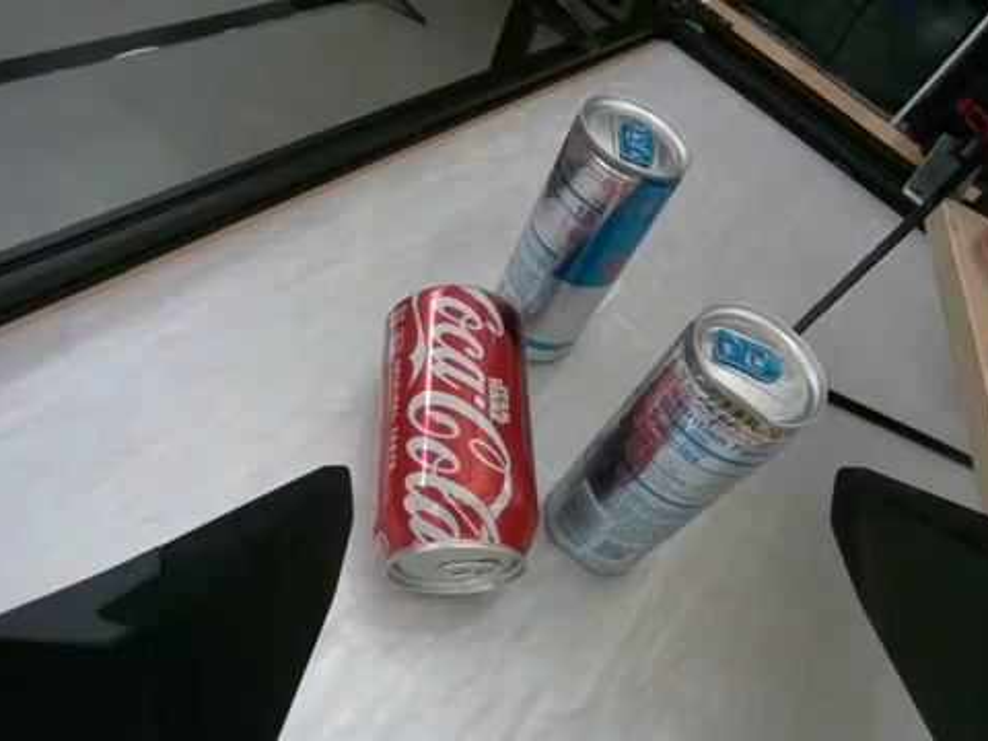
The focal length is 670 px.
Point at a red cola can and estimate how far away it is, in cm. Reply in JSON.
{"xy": [455, 445], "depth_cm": 24.6}
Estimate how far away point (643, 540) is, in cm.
27.9
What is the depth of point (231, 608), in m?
0.072
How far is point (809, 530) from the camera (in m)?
0.369
